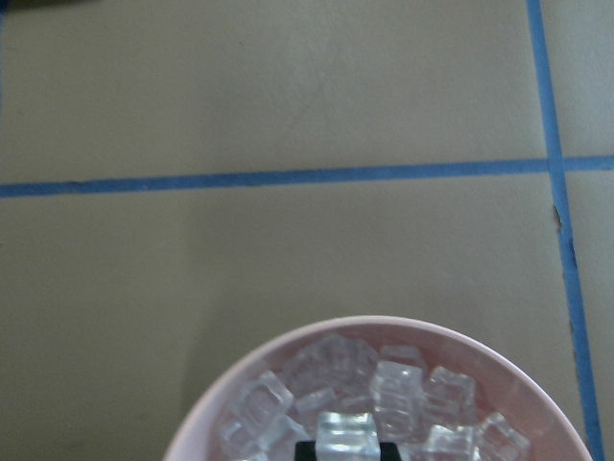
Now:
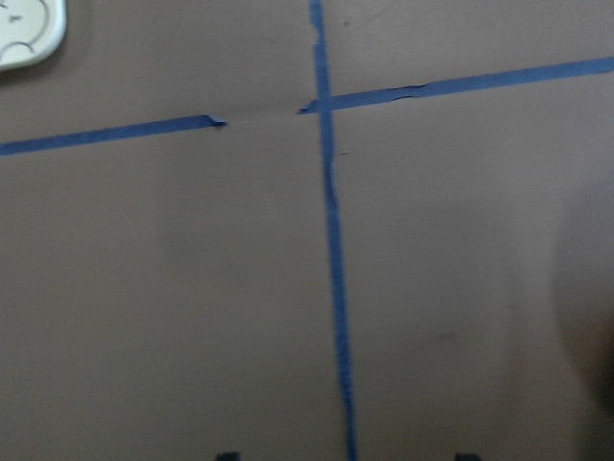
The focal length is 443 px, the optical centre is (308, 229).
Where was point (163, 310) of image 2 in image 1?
out of view
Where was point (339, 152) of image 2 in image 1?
out of view
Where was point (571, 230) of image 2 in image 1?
[205, 340]
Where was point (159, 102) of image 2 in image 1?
out of view
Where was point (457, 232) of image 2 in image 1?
[97, 334]
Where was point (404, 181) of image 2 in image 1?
[55, 278]
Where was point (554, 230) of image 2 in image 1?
[190, 339]
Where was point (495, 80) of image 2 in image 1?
[156, 184]
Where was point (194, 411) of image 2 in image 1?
out of view
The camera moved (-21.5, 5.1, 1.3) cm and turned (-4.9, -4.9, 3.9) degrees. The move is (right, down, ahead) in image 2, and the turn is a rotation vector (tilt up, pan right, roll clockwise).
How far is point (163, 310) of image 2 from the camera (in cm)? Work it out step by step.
In image 1: out of view, so can't triangulate
Depth by eye ≈ 32.5 cm
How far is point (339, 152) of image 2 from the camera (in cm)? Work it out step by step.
In image 1: out of view, so can't triangulate
Depth by eye ≈ 31.8 cm
